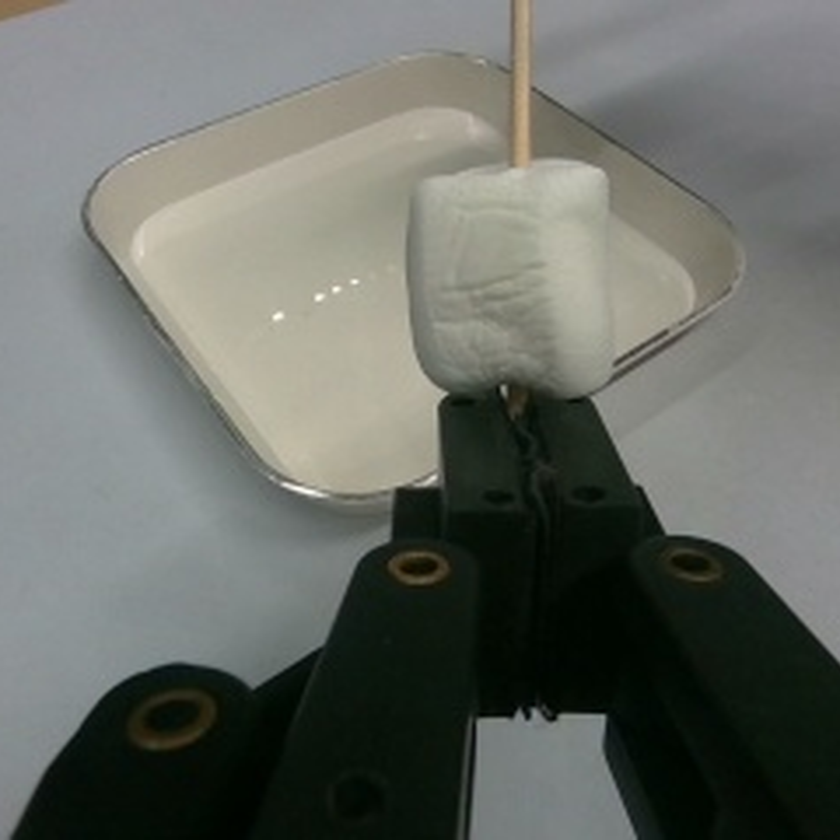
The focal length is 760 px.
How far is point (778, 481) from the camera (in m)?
0.188
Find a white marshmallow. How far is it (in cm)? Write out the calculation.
Position in the image: (505, 225)
Endpoints: (505, 170), (511, 384)
Span in pixels = √((511 - 505)² + (384 - 170)²) = 214 px
Actual span ≈ 2.6 cm
Distance from the camera = focal length × actual span / span in pixels = 760 × 2.6 / 214 = 9.2 cm
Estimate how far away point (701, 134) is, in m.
0.276
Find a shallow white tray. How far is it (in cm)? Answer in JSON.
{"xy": [243, 218], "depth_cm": 24.3}
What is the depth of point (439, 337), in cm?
9.5
